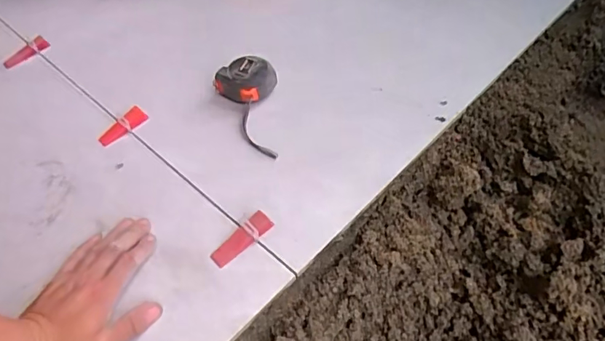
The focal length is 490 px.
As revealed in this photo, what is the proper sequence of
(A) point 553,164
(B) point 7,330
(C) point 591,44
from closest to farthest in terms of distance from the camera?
1. (B) point 7,330
2. (A) point 553,164
3. (C) point 591,44

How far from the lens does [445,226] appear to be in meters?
0.598

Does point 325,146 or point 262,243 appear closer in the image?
point 262,243

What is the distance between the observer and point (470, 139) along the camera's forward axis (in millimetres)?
626

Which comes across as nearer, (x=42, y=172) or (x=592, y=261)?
(x=592, y=261)

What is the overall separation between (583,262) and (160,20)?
78.5 cm

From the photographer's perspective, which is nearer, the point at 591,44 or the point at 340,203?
the point at 340,203

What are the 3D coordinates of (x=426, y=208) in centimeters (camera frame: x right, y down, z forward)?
(15.4, 4.8, 60.2)

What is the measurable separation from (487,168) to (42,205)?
0.552 m

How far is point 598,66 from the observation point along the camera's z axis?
2.135ft

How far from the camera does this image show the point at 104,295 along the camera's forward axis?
465mm

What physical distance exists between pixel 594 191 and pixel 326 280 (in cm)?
32.4

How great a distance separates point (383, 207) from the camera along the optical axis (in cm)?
58.0

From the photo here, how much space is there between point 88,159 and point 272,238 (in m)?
0.282

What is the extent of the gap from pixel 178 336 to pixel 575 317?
40.1 centimetres

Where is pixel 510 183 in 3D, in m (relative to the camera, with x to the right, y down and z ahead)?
(0.259, 0.016, 0.604)

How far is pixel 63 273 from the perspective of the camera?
0.502m

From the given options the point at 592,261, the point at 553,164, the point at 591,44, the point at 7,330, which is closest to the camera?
the point at 7,330

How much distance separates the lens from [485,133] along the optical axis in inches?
24.66

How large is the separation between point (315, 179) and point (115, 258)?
234 mm

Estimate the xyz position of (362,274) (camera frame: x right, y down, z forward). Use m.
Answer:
(0.067, 0.116, 0.544)

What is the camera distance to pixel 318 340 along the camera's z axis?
507 mm

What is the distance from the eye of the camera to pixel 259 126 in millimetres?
626
